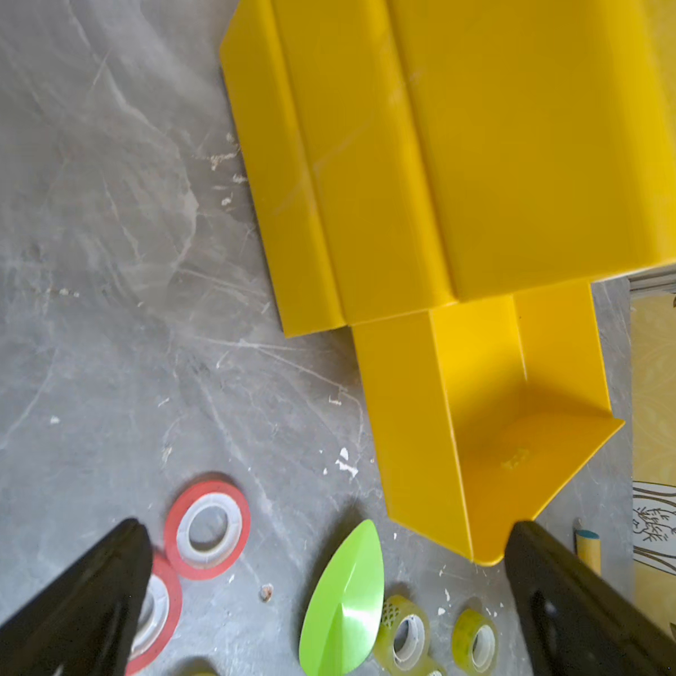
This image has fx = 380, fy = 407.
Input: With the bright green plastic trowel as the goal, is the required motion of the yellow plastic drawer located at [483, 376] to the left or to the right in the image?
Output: left
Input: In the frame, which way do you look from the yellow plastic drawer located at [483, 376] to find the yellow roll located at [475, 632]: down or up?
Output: down
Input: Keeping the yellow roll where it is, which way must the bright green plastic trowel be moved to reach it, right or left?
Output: right
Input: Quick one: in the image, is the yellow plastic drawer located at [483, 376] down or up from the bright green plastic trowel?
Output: up
